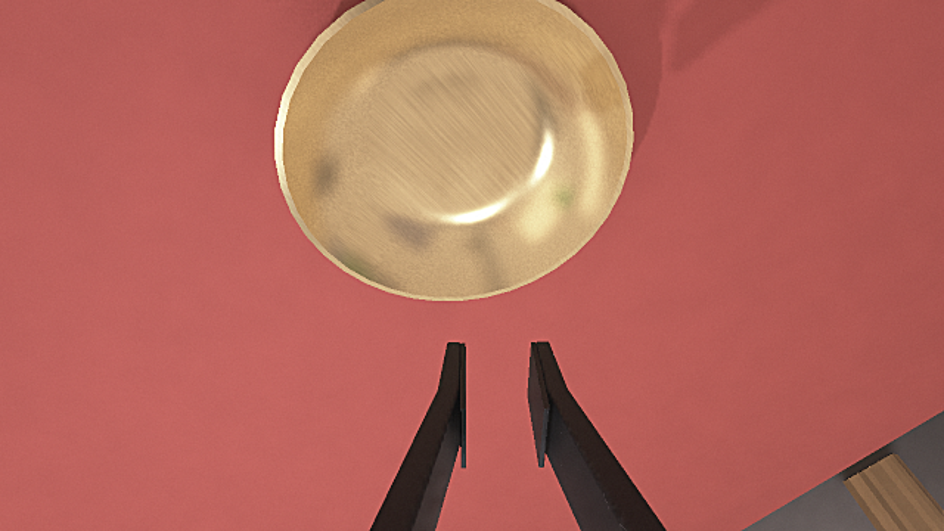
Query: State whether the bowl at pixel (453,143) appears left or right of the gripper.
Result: left
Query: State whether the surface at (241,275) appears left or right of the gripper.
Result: left
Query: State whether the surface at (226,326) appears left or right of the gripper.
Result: left
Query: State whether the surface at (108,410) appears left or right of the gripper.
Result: left
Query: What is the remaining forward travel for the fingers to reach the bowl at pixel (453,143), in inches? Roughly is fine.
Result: 5 in
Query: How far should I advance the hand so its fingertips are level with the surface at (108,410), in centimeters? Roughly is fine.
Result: 15 cm
